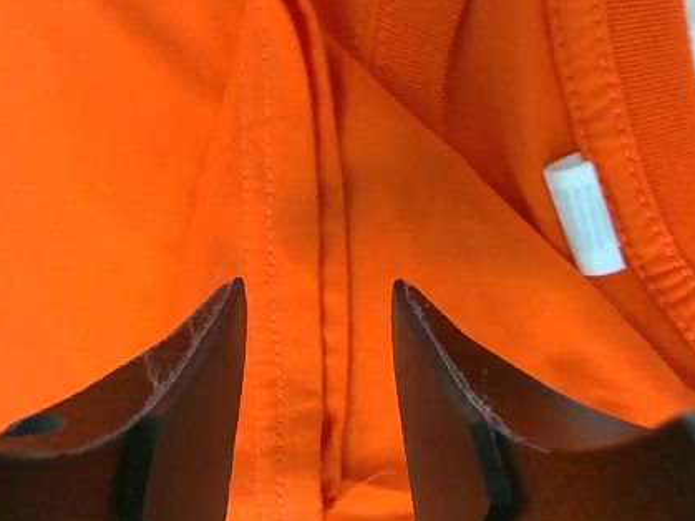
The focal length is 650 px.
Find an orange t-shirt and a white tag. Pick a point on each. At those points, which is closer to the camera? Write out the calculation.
Orange t-shirt: pixel (131, 60), depth ≈ 17.0 cm
White tag: pixel (578, 193), depth ≈ 14.5 cm
Compare the depths: 14.5 < 17.0
Closer: white tag
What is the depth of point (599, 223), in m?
0.15
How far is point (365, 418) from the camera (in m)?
0.18
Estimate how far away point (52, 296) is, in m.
0.20
